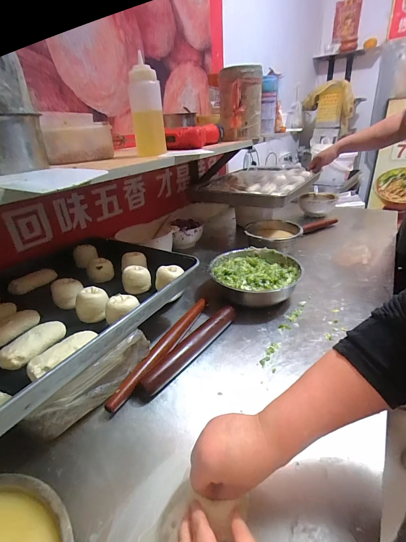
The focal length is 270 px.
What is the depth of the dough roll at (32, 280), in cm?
63.3
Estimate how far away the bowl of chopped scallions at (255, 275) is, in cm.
73.0
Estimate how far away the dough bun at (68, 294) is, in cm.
54.3
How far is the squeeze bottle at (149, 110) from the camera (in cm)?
59.9
